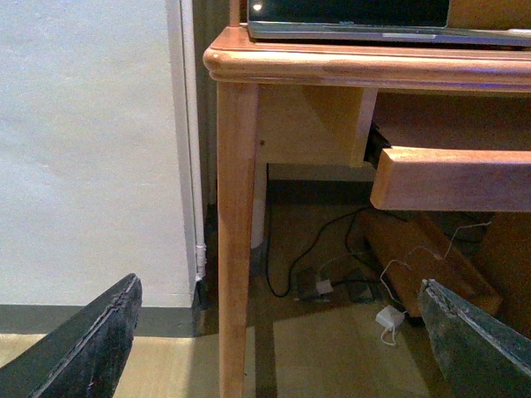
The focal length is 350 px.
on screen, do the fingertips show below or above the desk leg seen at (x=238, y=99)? The fingertips appear below the desk leg seen at (x=238, y=99) in the picture.
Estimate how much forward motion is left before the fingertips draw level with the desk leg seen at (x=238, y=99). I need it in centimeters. The desk leg seen at (x=238, y=99): 25.7cm.
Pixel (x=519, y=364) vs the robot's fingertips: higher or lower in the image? Pixel (x=519, y=364) is lower in the image.
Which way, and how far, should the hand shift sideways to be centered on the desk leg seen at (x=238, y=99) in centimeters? Just about 1.8cm left.
